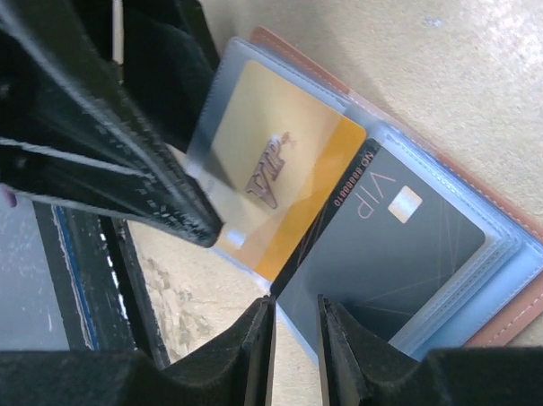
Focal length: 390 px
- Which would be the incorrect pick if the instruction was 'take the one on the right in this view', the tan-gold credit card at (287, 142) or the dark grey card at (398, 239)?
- the tan-gold credit card
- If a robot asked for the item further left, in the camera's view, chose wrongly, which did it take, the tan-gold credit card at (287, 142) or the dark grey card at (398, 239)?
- the dark grey card
